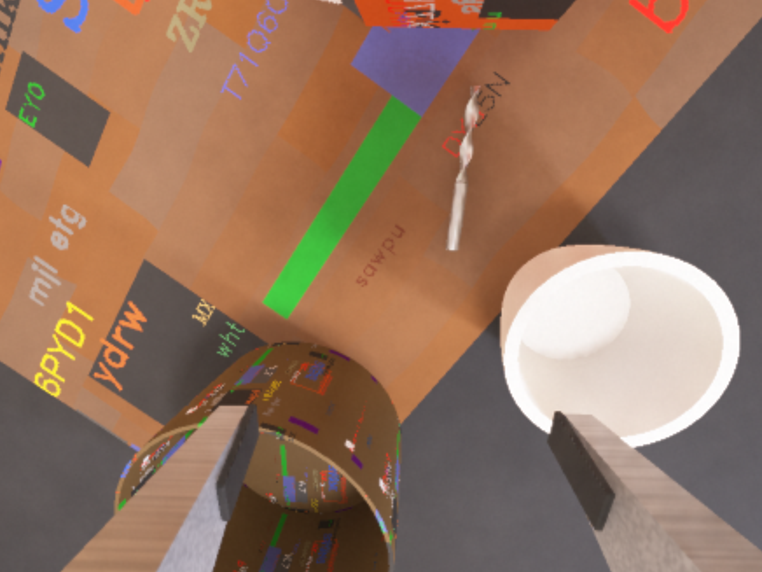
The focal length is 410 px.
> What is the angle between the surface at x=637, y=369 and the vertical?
9°
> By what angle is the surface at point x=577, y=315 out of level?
0°
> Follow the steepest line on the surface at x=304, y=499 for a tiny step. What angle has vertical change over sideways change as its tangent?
0°
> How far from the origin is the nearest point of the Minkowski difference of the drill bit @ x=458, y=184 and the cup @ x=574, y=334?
0.03 meters
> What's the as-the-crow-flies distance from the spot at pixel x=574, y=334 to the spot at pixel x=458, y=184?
0.09 meters
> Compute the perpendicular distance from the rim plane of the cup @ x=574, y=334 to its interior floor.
0.05 meters
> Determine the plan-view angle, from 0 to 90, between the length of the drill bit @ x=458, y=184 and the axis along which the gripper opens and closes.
87°
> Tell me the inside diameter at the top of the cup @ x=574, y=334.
0.07 meters
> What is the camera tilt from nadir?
17°
